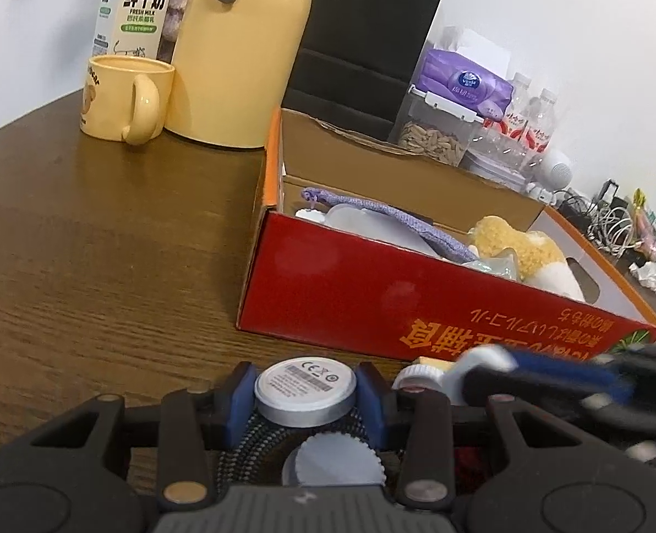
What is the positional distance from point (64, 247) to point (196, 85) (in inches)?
9.87

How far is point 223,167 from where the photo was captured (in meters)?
0.38

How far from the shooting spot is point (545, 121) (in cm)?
65.2

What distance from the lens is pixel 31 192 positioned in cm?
24.5

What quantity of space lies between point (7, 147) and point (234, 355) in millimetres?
310

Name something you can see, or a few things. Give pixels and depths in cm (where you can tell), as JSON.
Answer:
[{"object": "cardboard box", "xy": [365, 289], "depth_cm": 19.6}, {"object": "dark brown wooden table", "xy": [35, 261], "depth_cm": 19.4}, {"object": "braided cable", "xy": [266, 435]}, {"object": "white ribbed lid", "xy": [332, 465]}, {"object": "silver-white disc", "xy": [306, 389], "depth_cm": 12.6}]

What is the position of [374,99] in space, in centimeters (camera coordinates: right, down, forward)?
(6.7, -23.5, 54.7)

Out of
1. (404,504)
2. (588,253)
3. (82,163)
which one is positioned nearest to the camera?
(404,504)

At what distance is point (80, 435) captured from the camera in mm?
77

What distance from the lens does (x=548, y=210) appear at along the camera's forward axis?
0.43 meters

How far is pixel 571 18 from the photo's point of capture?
0.57 metres

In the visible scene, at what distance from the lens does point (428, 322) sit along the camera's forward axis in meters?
0.21

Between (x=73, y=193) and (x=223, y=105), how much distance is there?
0.20 metres

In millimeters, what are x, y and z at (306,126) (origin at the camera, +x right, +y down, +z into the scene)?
(-19, -130, 367)

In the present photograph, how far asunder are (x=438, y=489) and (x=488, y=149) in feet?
2.31

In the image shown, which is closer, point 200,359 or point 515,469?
point 515,469

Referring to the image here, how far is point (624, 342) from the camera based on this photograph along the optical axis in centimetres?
25.1

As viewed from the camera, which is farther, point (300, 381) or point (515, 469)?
point (300, 381)
